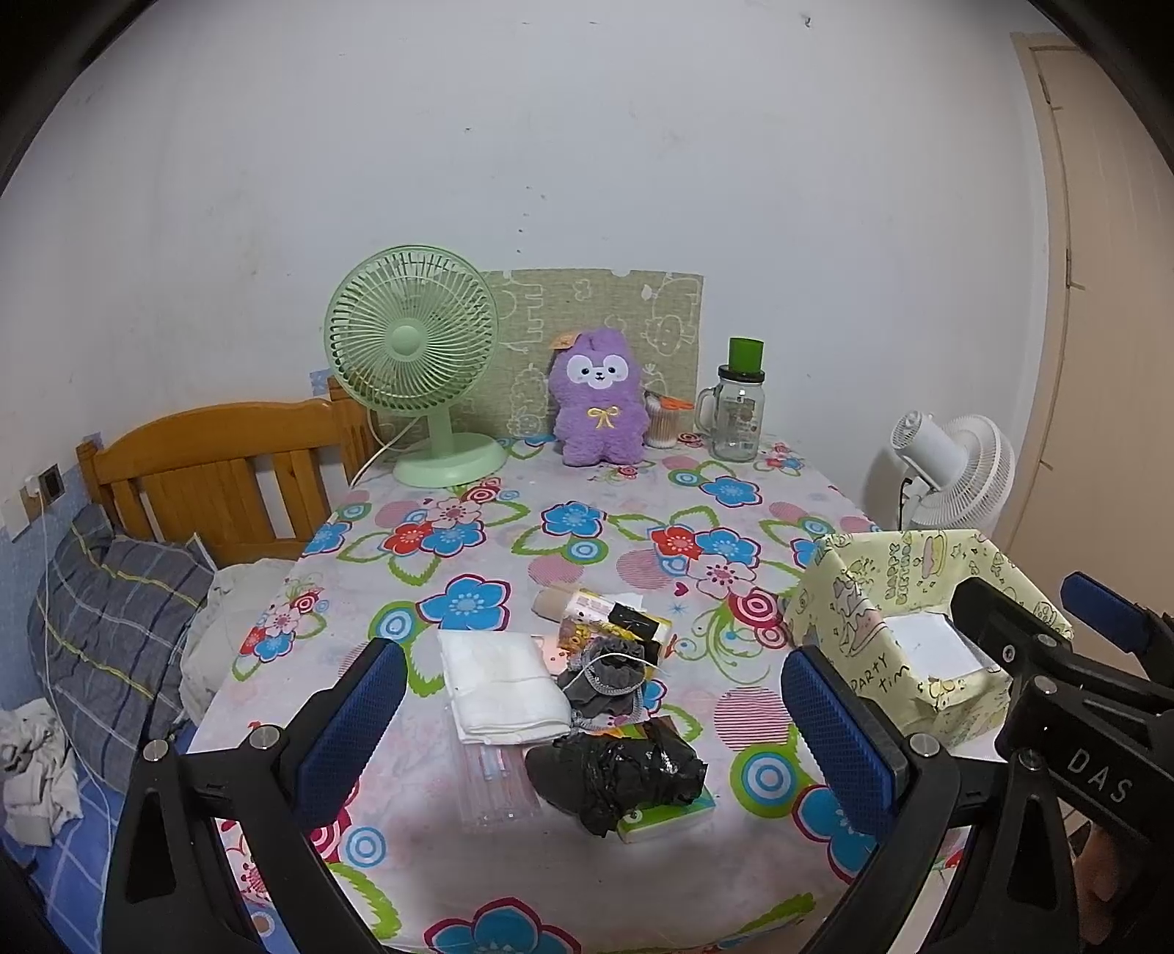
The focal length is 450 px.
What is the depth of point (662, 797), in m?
0.189
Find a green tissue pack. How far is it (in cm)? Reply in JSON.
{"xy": [676, 815], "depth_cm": 19.6}
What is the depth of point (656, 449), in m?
0.712
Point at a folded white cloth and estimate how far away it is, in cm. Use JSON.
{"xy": [503, 683], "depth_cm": 26.2}
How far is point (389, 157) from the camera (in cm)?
50.0
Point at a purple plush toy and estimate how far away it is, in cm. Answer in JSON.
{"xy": [599, 401], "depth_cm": 62.8}
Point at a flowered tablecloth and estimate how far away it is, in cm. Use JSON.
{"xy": [514, 544], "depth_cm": 47.3}
